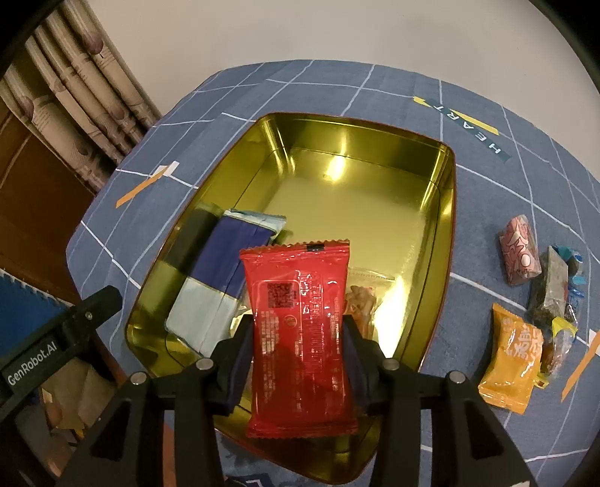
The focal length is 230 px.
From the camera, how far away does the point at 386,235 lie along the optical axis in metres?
0.17

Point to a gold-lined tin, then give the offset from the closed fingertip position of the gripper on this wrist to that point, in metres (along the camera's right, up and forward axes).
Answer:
(375,195), offset (0.067, 0.091, 0.055)

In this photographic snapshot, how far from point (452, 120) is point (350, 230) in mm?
231

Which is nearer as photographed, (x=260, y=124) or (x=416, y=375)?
(x=416, y=375)

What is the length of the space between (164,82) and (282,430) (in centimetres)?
95.1

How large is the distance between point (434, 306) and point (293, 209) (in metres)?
0.14

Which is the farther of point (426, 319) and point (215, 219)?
point (215, 219)

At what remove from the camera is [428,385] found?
65 millimetres

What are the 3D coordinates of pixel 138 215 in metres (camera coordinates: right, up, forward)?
(-0.187, 0.051, 0.225)

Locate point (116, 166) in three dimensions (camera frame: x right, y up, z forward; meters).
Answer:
(-0.752, 0.385, 0.686)

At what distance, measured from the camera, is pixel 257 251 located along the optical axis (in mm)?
129

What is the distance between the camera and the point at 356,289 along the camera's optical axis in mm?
152

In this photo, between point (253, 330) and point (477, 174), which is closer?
point (253, 330)

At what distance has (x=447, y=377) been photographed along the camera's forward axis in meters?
0.06

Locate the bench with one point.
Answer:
(488, 180)

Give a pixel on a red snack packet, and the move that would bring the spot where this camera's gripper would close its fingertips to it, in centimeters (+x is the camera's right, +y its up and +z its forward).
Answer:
[300, 337], offset (0.1, -0.2, -2.1)

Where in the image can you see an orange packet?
[512, 360]

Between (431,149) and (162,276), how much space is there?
0.759 ft

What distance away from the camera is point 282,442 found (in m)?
0.10

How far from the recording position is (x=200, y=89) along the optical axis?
1.292 ft

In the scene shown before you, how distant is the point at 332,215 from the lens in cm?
18.4

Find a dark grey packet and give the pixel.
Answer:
(551, 289)
